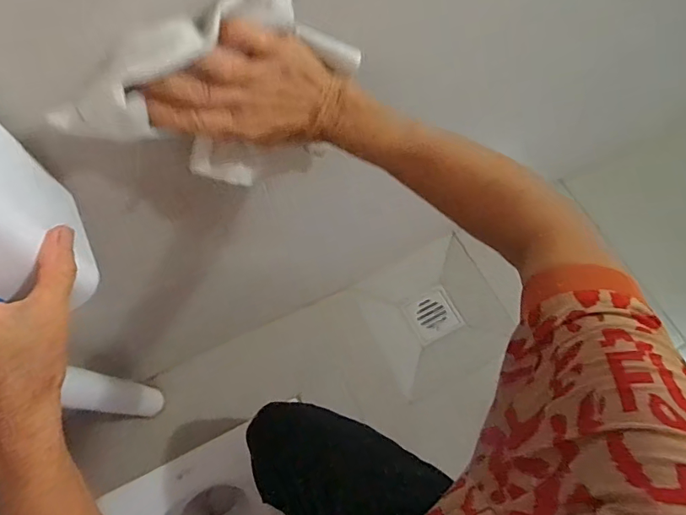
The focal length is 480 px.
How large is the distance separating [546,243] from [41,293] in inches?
12.65

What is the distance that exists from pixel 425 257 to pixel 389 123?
583 millimetres

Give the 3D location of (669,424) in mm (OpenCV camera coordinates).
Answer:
(148, 76, 218)

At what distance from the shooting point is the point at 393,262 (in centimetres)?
93.2

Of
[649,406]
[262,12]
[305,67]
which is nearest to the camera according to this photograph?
[649,406]

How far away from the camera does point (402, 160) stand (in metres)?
0.373

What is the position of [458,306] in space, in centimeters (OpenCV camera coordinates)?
(22.0, 9.4, 91.3)

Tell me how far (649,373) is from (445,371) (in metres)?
0.672

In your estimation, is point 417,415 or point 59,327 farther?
point 417,415

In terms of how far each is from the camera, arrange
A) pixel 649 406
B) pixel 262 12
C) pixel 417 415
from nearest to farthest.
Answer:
1. pixel 649 406
2. pixel 262 12
3. pixel 417 415

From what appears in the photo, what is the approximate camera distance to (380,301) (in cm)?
92.9

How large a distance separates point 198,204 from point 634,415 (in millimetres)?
761

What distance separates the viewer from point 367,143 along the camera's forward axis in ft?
1.227

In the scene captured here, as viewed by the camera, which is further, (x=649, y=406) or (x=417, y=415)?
(x=417, y=415)

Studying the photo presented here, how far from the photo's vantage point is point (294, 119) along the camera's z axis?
361 mm

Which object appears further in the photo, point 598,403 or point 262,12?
point 262,12

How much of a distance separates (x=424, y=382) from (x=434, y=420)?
0.069 meters

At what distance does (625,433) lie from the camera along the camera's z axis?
223 millimetres

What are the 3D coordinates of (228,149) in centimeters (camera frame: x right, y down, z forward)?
(-9.2, -8.7, 38.5)

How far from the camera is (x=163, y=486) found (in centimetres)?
79.9

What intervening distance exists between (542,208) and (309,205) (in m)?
0.606

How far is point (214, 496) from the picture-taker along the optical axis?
0.973 metres

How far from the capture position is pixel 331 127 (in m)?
0.373
